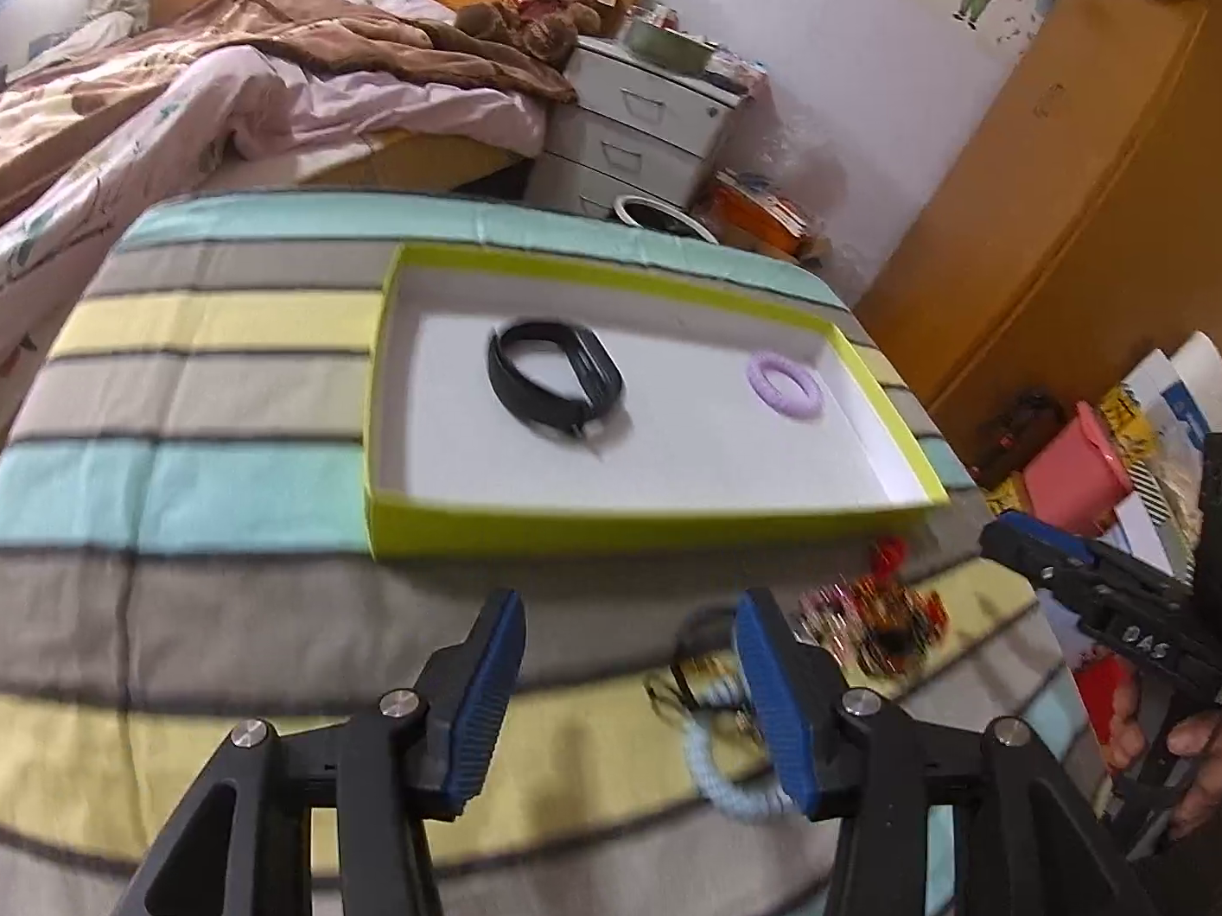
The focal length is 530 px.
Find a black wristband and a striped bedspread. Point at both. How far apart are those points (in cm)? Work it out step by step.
Black wristband: pixel (527, 398), depth ≈ 21.3 cm
Striped bedspread: pixel (210, 613), depth ≈ 12.2 cm
Difference across the image ≈ 11.5 cm
Depth difference = 21.3 − 12.2 = 9.1 cm
Straight-line distance = √(difference across the image² + depth difference²) = √(11.5² + 9.1²) = 14.7 cm
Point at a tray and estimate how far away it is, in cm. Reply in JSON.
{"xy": [690, 464], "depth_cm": 24.6}
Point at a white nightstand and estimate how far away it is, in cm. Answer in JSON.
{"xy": [642, 129], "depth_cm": 103.8}
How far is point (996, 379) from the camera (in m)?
0.837
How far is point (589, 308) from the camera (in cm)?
28.4
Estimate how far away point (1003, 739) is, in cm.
6.2
